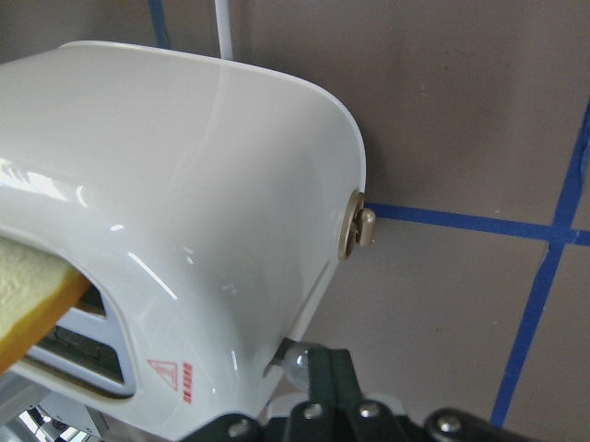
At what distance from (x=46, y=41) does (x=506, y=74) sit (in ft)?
1.008

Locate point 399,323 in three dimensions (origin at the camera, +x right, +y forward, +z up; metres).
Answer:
(0.078, 0.325, -0.078)

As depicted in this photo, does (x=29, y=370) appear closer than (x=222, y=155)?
No

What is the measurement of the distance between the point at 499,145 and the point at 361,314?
0.163m

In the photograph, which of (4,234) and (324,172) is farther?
(324,172)

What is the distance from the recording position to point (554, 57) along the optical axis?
202 millimetres

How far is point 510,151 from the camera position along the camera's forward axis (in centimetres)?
23.2

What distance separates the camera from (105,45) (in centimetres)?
25.4

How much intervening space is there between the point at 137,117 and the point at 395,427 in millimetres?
147

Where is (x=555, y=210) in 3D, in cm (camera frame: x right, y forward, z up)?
(14.5, 23.9, 0.6)

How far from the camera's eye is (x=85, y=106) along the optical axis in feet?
0.583

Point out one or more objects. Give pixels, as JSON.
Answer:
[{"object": "clear lever knob", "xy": [293, 360]}]

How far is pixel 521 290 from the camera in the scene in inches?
10.76

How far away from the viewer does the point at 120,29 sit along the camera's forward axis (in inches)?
11.07

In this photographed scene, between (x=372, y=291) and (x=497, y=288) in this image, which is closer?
(x=497, y=288)

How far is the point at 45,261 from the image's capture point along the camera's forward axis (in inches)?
6.45

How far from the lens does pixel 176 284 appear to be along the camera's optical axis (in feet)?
0.430

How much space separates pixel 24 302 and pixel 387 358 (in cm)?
27.4
